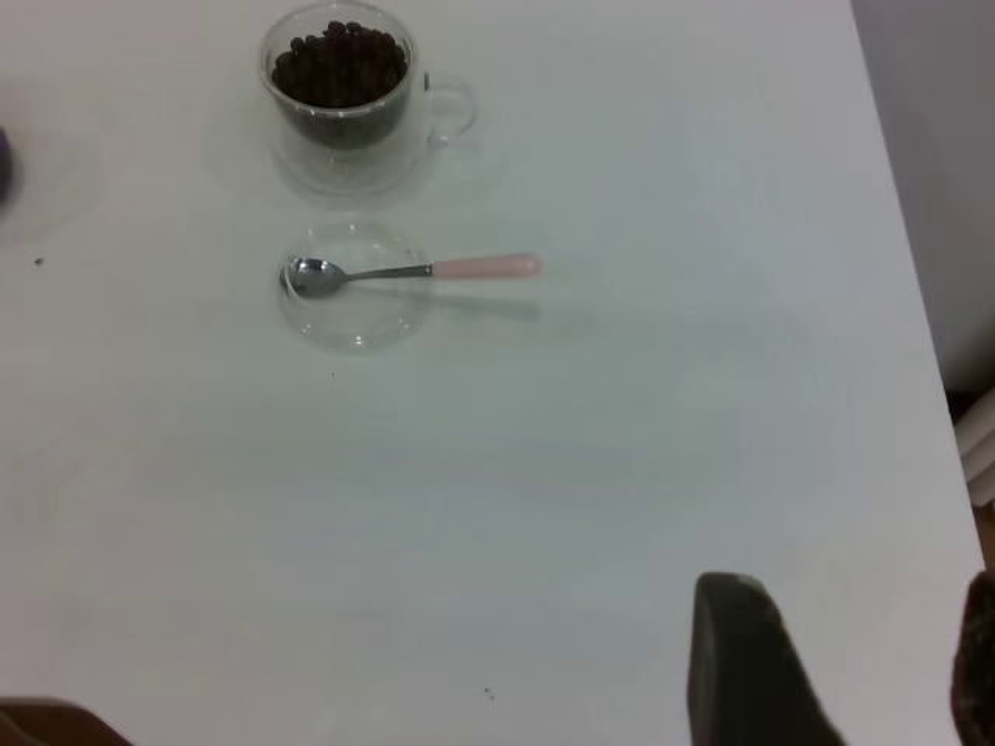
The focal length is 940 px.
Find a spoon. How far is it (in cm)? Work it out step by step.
Location: (316, 278)
Opposite edges: (280, 278), (535, 273)
Size in the image = sqrt((535 - 280)^2 + (278 - 273)^2) = 255 px
Real size ≈ 14.3 cm
Depth = focal length * real size / size in the image = 940 * 14.3 / 255 = 52.7 cm
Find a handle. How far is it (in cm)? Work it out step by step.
Location: (513, 264)
Opposite edges: (432, 271), (538, 263)
Size in the image = sqrt((538 - 432)^2 + (271 - 263)^2) = 106 px
Real size ≈ 6.0 cm
Depth = focal length * real size / size in the image = 940 * 6.0 / 106 = 53.2 cm
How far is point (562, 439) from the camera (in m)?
0.496
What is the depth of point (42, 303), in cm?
52.0
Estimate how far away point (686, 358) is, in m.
0.522
